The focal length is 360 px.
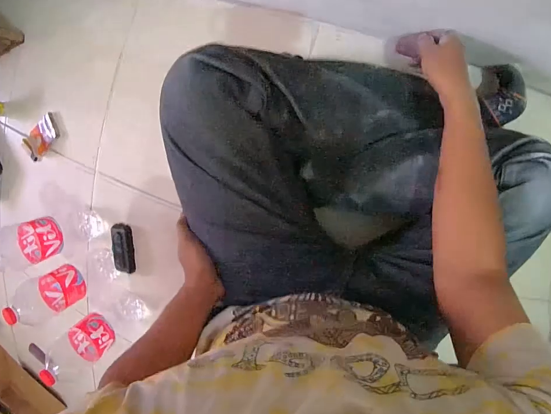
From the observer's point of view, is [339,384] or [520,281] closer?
[339,384]

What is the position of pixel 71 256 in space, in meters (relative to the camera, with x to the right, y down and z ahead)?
(-0.510, 0.142, 0.779)

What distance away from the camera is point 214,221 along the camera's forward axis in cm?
45.6

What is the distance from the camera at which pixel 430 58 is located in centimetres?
38.3

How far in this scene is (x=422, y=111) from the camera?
1.544ft

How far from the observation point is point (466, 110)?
0.362 metres

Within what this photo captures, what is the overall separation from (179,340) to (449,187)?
1.308 feet

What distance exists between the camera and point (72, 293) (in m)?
0.605

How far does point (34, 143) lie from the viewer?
765mm

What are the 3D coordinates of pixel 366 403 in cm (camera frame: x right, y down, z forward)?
(5.7, 14.3, 22.0)

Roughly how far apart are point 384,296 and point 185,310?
0.275 m

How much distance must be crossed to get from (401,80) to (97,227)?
700mm

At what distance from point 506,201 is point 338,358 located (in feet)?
0.943

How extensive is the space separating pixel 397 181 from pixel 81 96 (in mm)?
695

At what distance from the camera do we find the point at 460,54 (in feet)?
1.254

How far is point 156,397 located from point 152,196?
0.533 meters

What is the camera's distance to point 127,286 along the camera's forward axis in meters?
0.769

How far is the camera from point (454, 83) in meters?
0.367

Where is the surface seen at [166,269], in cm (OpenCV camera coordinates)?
(-23.3, 13.6, 72.8)
